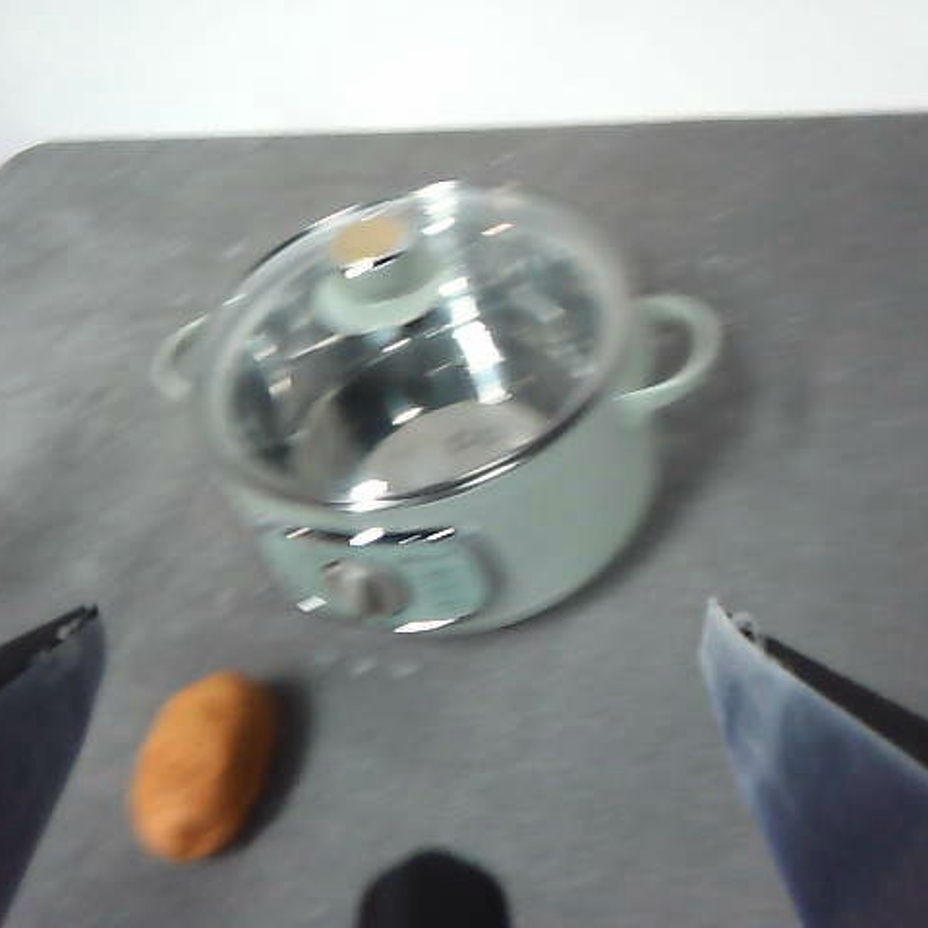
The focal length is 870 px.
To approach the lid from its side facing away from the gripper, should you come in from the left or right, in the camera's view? Left
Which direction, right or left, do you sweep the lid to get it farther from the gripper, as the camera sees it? Left
